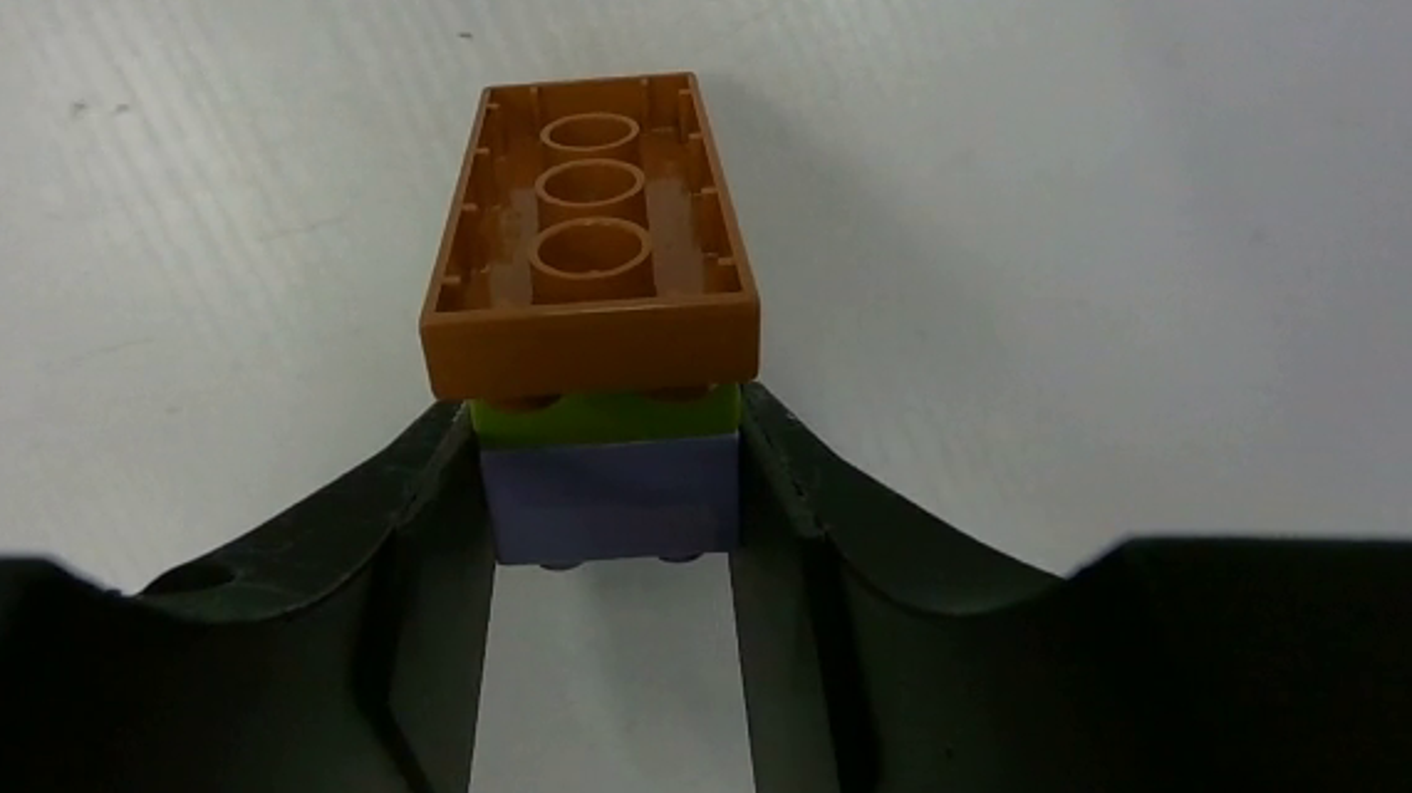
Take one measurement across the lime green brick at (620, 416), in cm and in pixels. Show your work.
Real span ≈ 3.1 cm
Opposite edges: (473, 426), (740, 409)
Apparent span = √((740 - 473)² + (426 - 409)²) = 268 px
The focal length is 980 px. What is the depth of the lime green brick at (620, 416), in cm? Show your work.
Depth = focal length · real span / apparent span = 980 · 3.1 / 268 = 11.3 cm
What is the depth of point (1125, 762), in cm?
3.5
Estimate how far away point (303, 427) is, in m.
0.165
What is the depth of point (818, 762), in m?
0.073
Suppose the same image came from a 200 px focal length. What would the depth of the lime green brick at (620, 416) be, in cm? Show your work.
Depth = focal length · real span / apparent span = 200 · 3.1 / 268 = 2.3 cm
